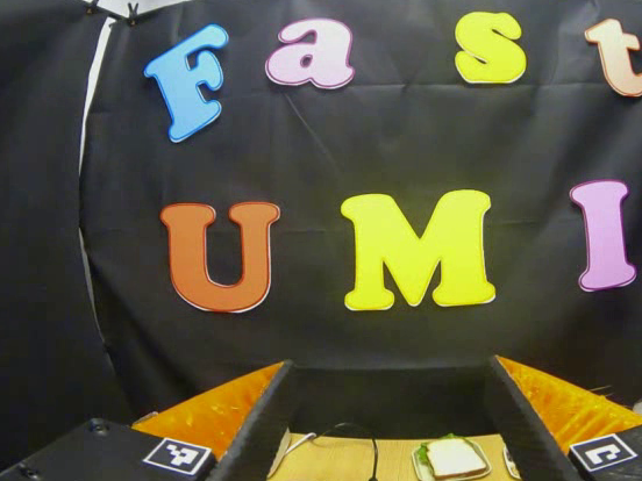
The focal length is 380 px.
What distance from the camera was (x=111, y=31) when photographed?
2.727 ft

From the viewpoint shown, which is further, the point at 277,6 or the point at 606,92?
the point at 277,6

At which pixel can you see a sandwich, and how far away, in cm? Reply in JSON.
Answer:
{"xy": [453, 459], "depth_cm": 56.3}

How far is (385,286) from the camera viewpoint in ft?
2.537

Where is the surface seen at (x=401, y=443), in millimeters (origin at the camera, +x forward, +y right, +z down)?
(702, 150, 520)

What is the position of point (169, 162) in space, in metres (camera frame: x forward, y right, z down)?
(0.855, -0.386, -0.208)

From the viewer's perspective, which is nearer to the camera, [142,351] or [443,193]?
[443,193]

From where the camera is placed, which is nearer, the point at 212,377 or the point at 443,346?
the point at 443,346

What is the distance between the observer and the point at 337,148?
780mm

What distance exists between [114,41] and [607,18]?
144.6 cm

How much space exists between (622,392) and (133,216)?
4.430 feet

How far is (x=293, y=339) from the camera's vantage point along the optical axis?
0.811 m

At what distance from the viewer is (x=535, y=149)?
27.02 inches

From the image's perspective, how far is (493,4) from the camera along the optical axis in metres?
0.683

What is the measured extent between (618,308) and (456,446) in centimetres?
52.4

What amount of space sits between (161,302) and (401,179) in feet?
2.185

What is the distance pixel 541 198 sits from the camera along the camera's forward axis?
692 mm

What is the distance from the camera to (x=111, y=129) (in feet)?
2.776
